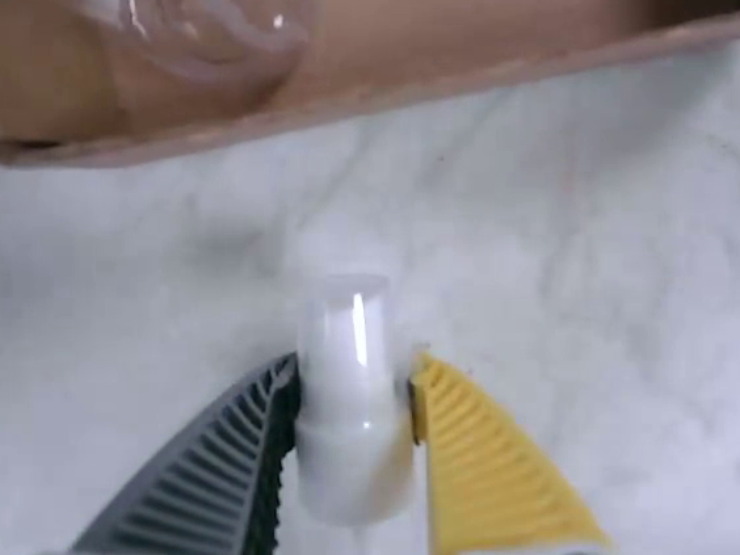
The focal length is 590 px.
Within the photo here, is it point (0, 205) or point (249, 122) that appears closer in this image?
point (249, 122)

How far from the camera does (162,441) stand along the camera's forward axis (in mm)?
150

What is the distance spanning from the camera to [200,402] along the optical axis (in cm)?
15.0

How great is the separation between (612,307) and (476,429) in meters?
0.07

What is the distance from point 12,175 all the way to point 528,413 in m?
0.14

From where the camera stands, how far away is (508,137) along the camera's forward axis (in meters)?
0.15

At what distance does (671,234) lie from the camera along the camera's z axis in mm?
156

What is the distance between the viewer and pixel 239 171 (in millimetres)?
145

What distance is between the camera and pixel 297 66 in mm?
140

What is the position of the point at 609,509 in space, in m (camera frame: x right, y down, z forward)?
(0.065, 0.063, 0.162)

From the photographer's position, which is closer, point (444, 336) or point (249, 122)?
point (249, 122)

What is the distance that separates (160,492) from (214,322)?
0.06 m

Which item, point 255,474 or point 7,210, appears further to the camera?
point 7,210

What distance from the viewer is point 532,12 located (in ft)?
0.47

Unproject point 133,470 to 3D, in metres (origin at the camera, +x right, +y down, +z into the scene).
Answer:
(-0.060, 0.049, 0.151)

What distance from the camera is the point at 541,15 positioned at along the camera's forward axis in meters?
0.14

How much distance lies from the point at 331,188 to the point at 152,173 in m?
0.04
